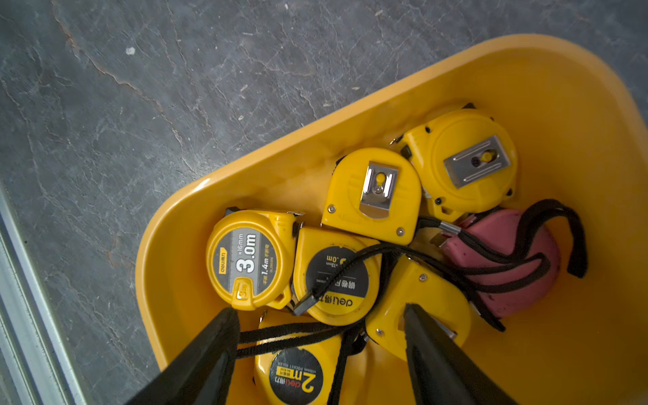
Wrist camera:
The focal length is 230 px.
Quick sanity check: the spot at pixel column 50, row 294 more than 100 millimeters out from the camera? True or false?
True
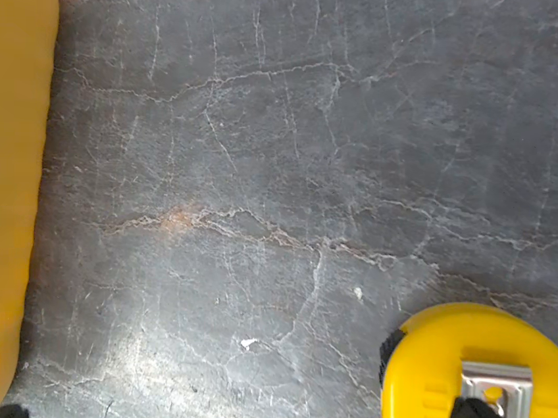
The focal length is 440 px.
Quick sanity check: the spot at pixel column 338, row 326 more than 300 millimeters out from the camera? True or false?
False
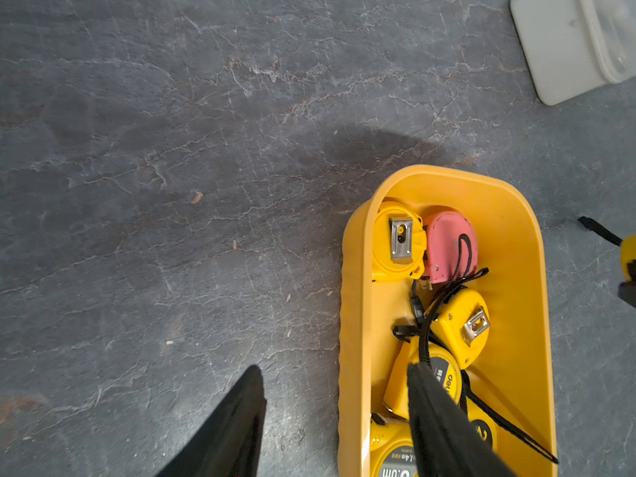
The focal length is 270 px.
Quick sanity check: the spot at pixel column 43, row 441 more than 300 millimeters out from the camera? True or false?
False
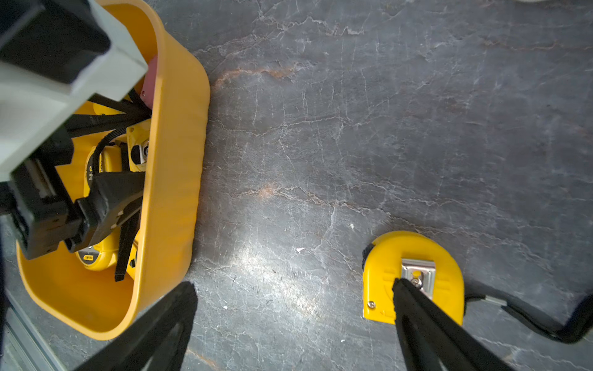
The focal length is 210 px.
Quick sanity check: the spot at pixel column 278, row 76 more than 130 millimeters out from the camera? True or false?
True
